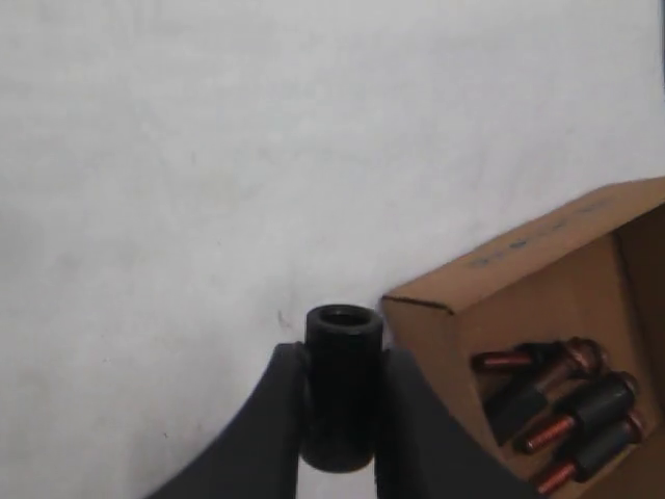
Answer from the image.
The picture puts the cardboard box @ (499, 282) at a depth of 7 inches.
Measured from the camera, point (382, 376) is 4 inches away.
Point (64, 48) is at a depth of 7 inches.
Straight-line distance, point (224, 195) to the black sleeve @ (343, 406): 4 inches.
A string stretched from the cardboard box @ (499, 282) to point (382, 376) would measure 4 inches.
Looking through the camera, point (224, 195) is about 7 inches away.
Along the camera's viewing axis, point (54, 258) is 7 inches out.
